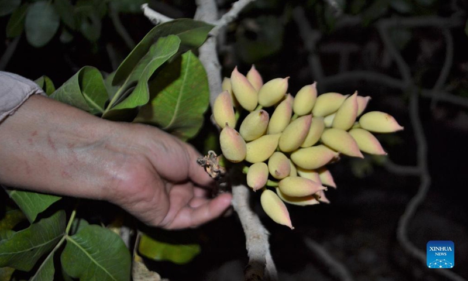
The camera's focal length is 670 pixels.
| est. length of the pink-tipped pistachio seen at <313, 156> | 1.2 inches |
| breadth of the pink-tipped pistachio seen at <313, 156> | 0.5 inches |
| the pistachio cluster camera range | 16.0 inches |
